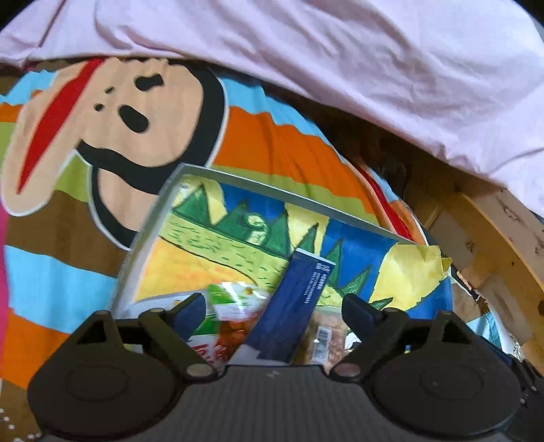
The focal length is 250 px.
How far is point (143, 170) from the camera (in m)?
0.24
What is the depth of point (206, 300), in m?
0.21
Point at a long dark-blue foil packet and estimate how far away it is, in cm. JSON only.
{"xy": [272, 341], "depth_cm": 17.7}
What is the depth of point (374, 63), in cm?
28.4
